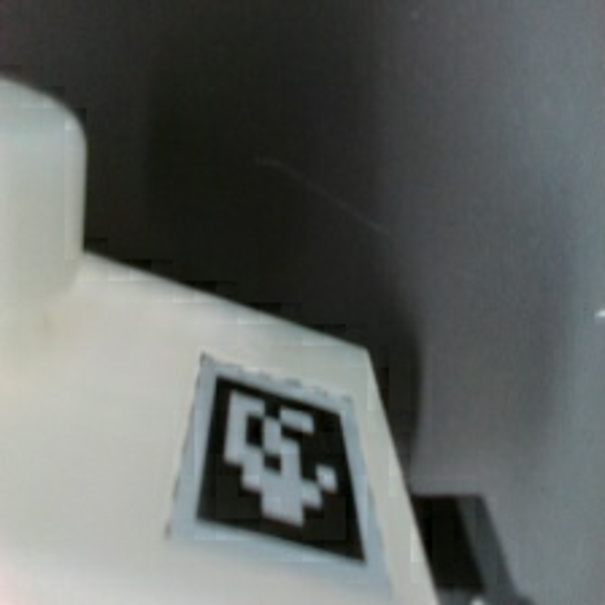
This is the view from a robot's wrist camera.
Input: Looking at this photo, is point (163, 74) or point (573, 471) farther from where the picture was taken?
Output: Point (573, 471)
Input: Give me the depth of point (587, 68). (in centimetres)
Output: 7.8 centimetres
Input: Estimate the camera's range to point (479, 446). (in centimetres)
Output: 9.3 centimetres
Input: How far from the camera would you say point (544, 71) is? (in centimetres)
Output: 7.8 centimetres
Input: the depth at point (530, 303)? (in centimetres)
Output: 8.7 centimetres
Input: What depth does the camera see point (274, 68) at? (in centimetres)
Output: 7.4 centimetres
